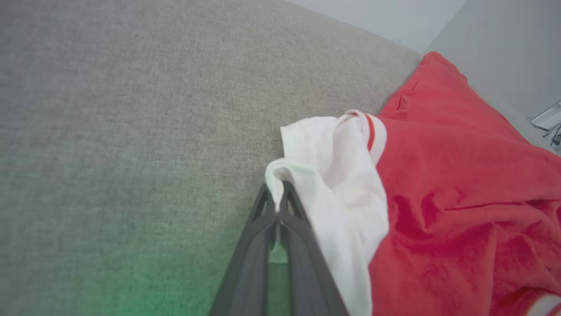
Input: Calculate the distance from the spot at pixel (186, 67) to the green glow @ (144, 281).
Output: 11 centimeters
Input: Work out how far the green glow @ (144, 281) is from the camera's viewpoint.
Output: 8 centimeters
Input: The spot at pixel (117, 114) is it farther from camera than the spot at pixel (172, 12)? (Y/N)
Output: N
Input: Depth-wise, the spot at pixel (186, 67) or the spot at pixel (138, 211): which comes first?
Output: the spot at pixel (138, 211)
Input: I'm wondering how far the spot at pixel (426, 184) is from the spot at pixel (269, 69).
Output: 13 centimeters
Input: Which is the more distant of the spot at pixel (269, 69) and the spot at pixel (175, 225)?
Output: the spot at pixel (269, 69)
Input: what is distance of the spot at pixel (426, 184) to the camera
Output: 14 centimeters
